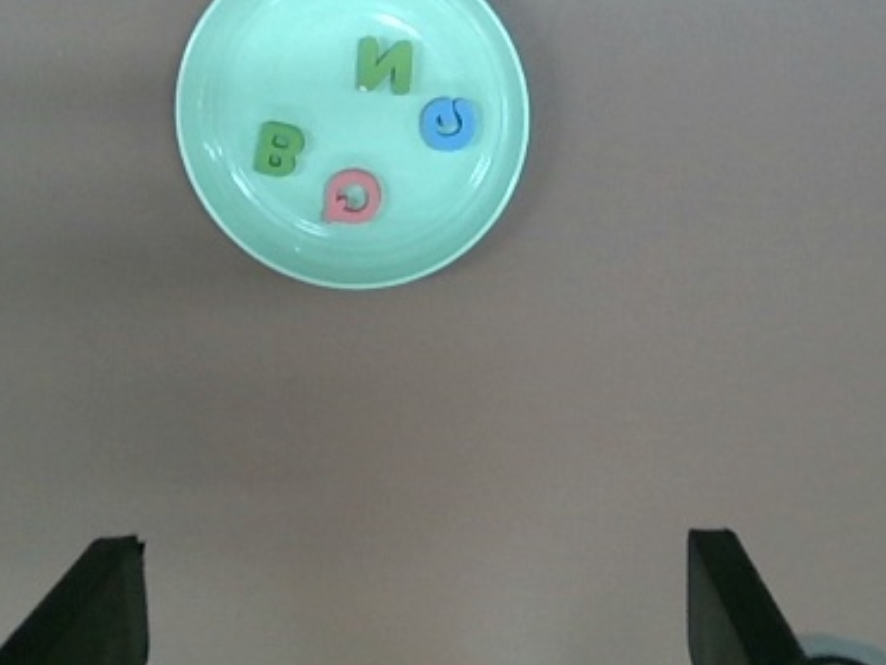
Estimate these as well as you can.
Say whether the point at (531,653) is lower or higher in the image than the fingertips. lower
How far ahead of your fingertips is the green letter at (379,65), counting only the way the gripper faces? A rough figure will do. 38 cm
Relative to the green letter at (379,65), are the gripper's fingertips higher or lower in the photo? lower
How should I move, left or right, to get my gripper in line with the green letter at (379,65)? left
